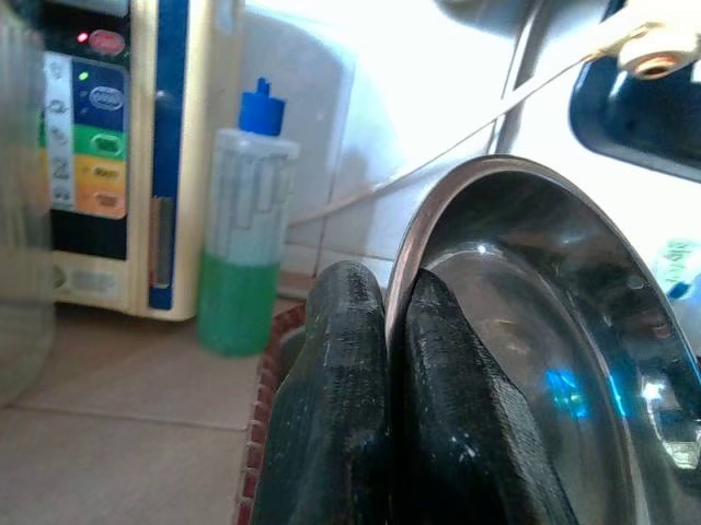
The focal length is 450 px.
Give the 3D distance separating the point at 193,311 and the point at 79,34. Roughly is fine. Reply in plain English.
The distance from the point at 193,311 to the point at 79,34 is 20 cm.
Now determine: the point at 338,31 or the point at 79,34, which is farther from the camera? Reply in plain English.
Checking the point at 338,31 against the point at 79,34, the farther from the camera turns out to be the point at 338,31.
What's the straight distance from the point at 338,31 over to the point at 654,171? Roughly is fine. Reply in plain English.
The actual distance between the point at 338,31 and the point at 654,171 is close to 43 cm.
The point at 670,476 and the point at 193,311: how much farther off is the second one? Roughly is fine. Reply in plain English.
The depth of the point at 193,311 exceeds that of the point at 670,476 by 17 cm.
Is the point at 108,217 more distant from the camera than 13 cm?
yes
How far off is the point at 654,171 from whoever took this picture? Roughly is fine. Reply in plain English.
The point at 654,171 is at a depth of 54 cm.
